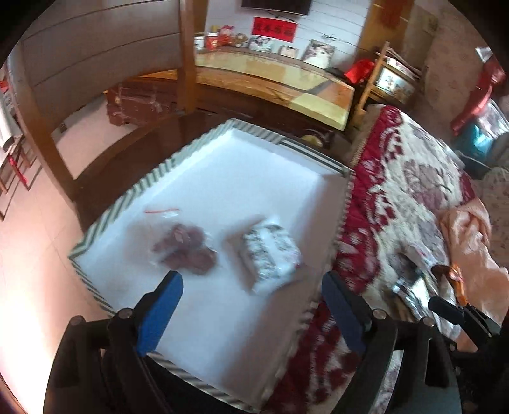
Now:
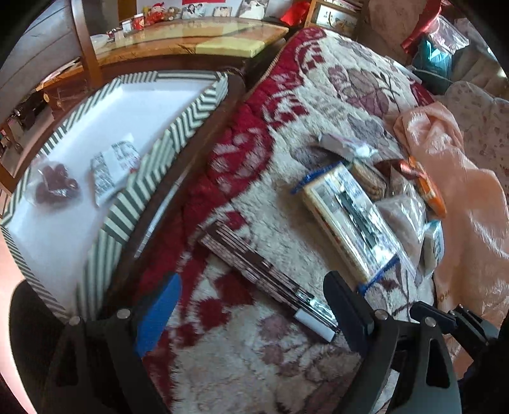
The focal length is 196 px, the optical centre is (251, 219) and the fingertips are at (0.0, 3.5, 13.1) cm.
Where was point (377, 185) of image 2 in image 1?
[435, 292]
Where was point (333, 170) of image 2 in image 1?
[417, 283]
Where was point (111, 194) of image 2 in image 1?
[275, 286]
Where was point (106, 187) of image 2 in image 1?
[269, 277]
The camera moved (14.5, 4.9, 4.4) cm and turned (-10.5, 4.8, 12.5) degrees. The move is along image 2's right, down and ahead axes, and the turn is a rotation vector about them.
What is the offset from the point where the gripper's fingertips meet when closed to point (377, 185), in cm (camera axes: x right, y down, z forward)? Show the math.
Same point in image 1: (435, 292)
Lens distortion: too large to triangulate
Depth ~ 17.6 cm
Right of the camera ~ 13.4 cm
Down from the camera ~ -3.7 cm
From the fingertips = (right, down, depth) - fingertips = (13.4, -3.7, 17.6) - (0.0, 3.5, 13.1) = (13.4, -7.2, 4.5) cm
Between the fingers? no
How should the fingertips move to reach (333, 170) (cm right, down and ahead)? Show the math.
Same point in image 1: (417, 283)
Lens distortion: too large to triangulate
Depth ~ 17.2 cm
Right of the camera ~ 7.8 cm
Down from the camera ~ -4.7 cm
From the fingertips = (right, down, depth) - fingertips = (7.8, -4.7, 17.2) - (0.0, 3.5, 13.1) = (7.8, -8.2, 4.1) cm
Between the fingers? no
